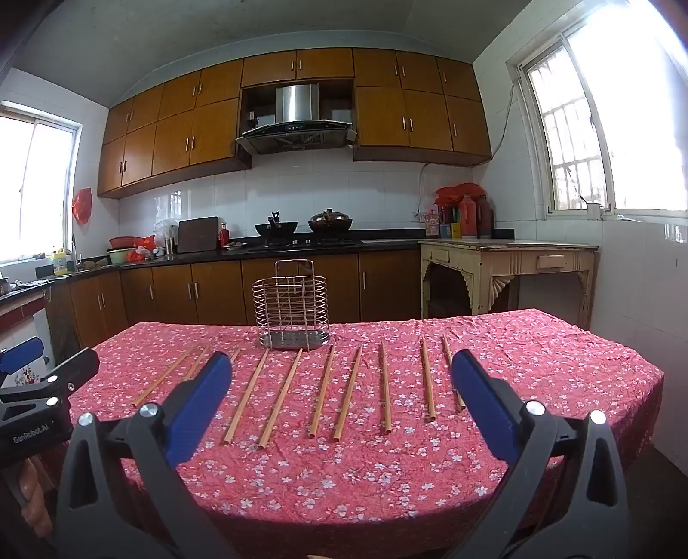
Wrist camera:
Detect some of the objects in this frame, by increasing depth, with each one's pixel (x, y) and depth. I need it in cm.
- wooden wall cabinet: [277, 66]; 157.1 cm
- wooden wall cabinet: [373, 67]; 160.7 cm
- stainless steel range hood: [298, 126]; 160.8 cm
- wooden wall cabinet: [138, 292]; 161.5 cm
- wooden wall cabinet: [173, 287]; 162.3 cm
- wooden wall cabinet: [217, 292]; 164.8 cm
- wooden wall cabinet: [390, 281]; 169.0 cm
- red plastic bottle: [467, 207]; 180.6 cm
- red plastic bag: [148, 242]; 197.6 cm

